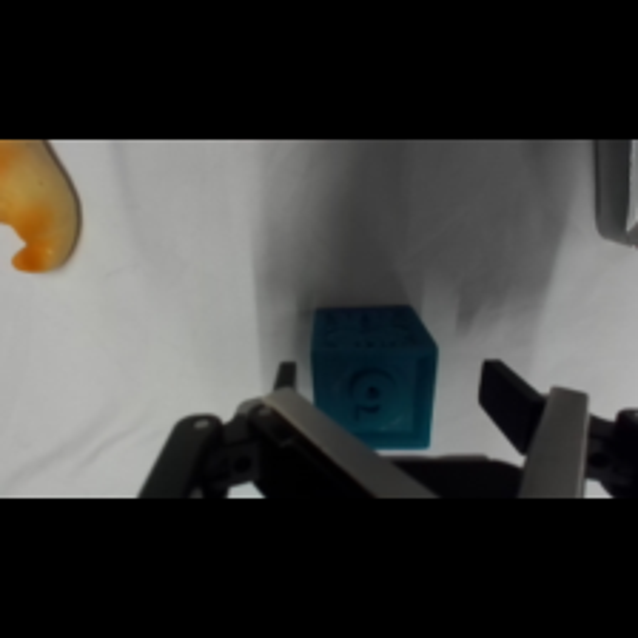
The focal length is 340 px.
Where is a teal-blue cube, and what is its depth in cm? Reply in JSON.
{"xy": [374, 368], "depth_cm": 15.6}
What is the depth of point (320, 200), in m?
0.17
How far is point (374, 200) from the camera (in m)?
0.17
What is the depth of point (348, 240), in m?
0.18
